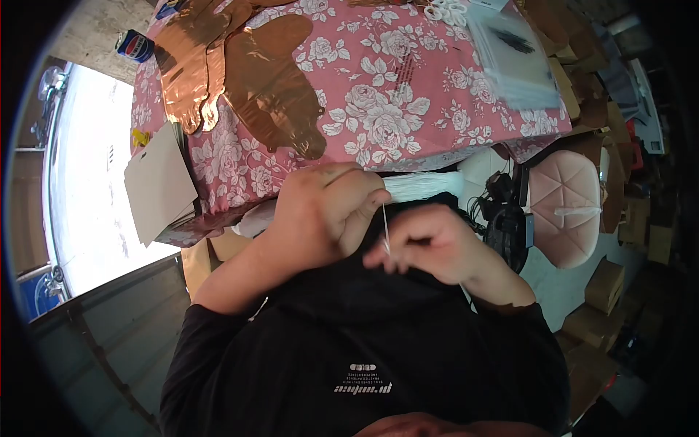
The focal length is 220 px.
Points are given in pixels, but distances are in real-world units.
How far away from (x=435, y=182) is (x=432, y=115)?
0.214 m

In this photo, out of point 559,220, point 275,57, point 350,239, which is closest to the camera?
point 350,239

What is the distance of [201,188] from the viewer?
30.3cm

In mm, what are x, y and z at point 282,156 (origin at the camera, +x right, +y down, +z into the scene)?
(-101, -78, 304)

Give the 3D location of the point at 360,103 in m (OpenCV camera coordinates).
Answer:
(0.012, -0.157, 0.301)

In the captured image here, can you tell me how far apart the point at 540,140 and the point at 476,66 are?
29.7cm

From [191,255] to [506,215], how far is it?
4.328 feet

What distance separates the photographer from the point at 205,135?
29.8 cm

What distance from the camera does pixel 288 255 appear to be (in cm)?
20.9

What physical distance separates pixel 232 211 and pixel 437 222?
411 mm

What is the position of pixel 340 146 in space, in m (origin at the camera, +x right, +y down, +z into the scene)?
(-0.018, -0.090, 0.307)

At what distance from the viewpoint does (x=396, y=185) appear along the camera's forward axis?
1.617ft

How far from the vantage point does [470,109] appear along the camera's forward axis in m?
0.300

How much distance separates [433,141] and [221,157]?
0.328m

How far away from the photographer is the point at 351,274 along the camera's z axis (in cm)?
28.1

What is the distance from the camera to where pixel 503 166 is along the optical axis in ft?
2.130

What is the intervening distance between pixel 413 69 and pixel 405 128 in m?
0.107

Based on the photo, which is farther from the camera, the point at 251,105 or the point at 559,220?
the point at 559,220

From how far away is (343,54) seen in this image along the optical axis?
290 millimetres

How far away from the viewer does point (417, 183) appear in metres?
0.487

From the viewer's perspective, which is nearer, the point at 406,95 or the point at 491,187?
the point at 406,95

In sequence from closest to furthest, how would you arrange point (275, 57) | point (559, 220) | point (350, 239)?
1. point (350, 239)
2. point (275, 57)
3. point (559, 220)
